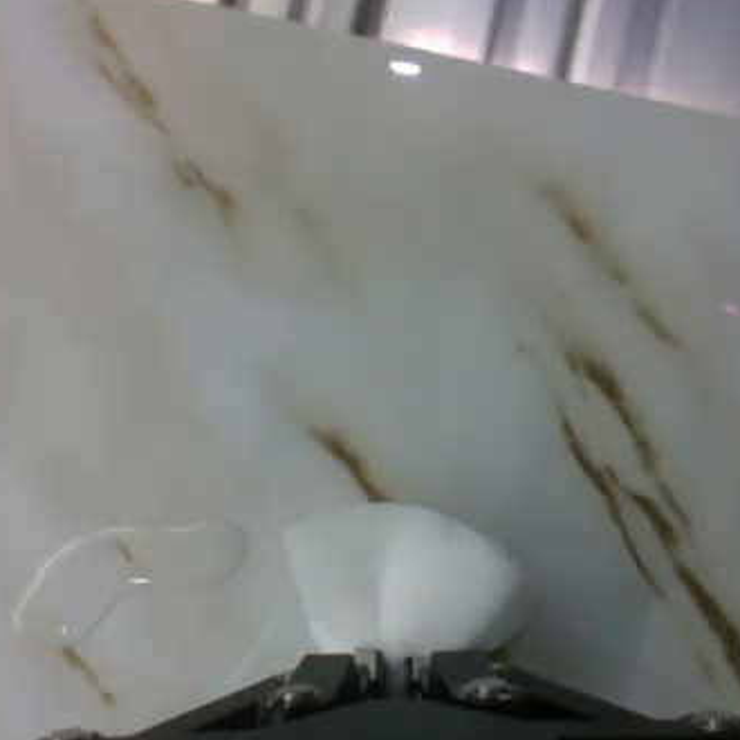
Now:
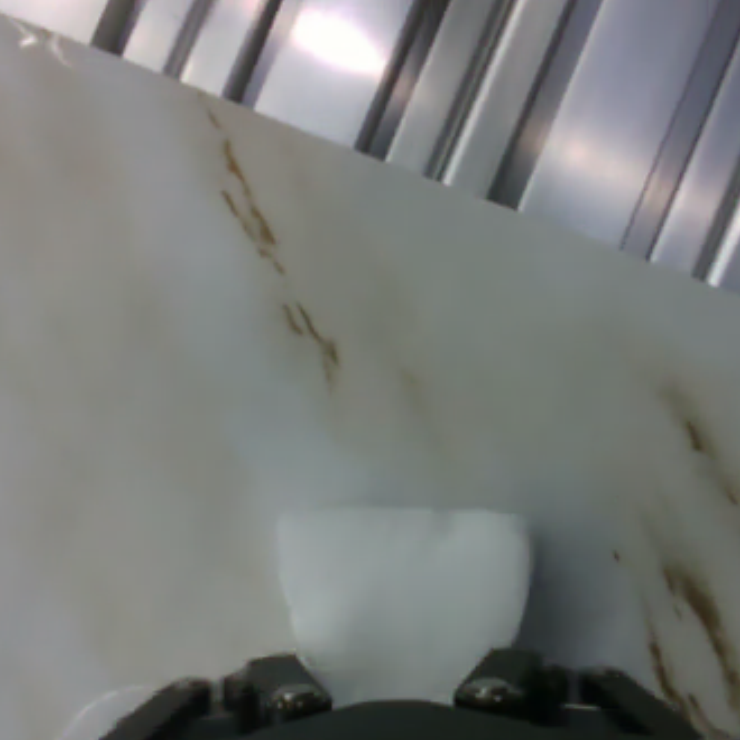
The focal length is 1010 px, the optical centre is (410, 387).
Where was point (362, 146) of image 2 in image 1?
[226, 1]
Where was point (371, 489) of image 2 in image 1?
[282, 322]
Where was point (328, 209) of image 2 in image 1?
[202, 64]
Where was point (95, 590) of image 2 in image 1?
[41, 452]
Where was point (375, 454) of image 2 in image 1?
[281, 288]
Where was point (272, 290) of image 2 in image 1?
[161, 149]
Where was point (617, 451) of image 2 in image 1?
[507, 252]
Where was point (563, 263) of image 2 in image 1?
[431, 82]
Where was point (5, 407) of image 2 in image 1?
out of view
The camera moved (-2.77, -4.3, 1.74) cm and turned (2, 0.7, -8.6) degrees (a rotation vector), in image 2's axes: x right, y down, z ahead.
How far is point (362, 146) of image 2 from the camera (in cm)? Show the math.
Same point in image 1: (226, 1)
Lens distortion: small
Without the rotation = (226, 1) rotated by (-2, -0.7, 8.6) degrees = (272, 16)
Disparity in y = 16 − 146 = -130 px
Pixels from centre = 16 − 387 = -371 px
Depth = (focal length × move down − pixels from centre × move ahead) ÷ disparity = (1010 × (-4.3) − (-371) × 1.74) ÷ (-130) = (-4343 − (-645.54)) ÷ (-130) = -3697.46 ÷ (-130) = 28.4 cm
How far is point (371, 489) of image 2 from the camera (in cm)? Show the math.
Same point in image 1: (282, 322)
Lens distortion: small
Without the rotation = (282, 322) rotated by (-2, -0.7, 8.6) degrees = (278, 338)
Disparity in y = 338 − 489 = -151 px
Pixels from centre = 338 − 387 = -49 px
Depth = (focal length × move down − pixels from centre × move ahead) ÷ disparity = (1010 × (-4.3) − (-49) × 1.74) ÷ (-151) = (-4343 − (-85.26)) ÷ (-151) = -4257.74 ÷ (-151) = 28.2 cm
